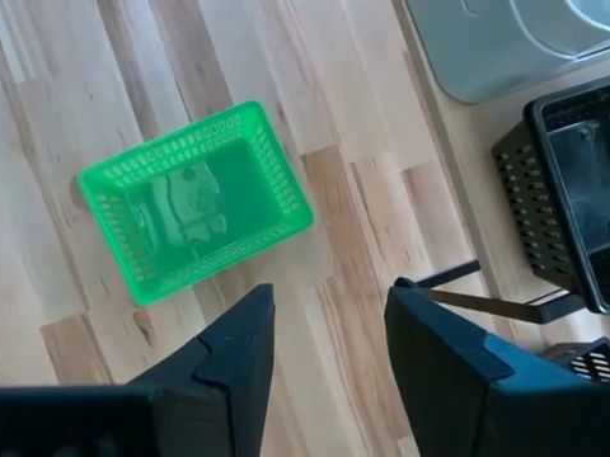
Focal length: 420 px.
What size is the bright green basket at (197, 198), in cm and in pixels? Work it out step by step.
Real size ≈ 15.2 cm
Edge pixels: (107, 240), (284, 158)
Apparent size = sqrt((284 - 107)^2 + (240 - 158)^2) = 195 px
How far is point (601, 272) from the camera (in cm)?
23.8
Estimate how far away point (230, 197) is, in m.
0.383
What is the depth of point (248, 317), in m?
0.083
